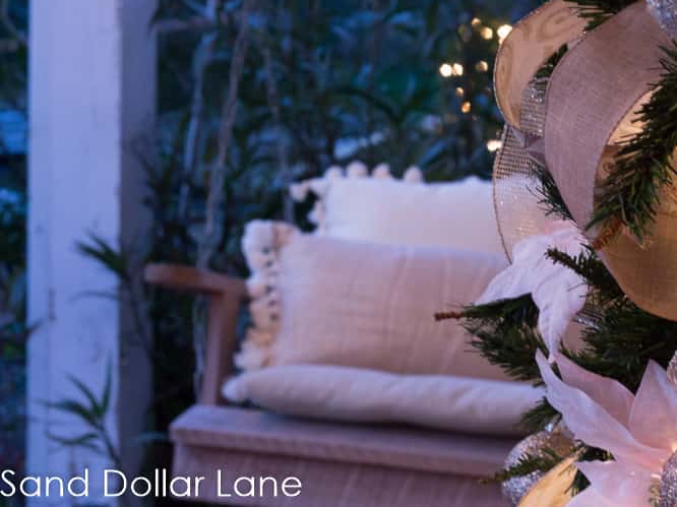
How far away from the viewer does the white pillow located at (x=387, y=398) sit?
2.38m.
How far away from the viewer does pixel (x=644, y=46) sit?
0.97m.
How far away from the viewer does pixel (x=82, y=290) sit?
2.96m.
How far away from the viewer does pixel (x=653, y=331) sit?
1.06m.
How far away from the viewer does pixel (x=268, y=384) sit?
2.40m.
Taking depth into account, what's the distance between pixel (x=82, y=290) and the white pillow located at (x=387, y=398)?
About 0.83m apart.
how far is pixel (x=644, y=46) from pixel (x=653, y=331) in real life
It's about 0.19m.
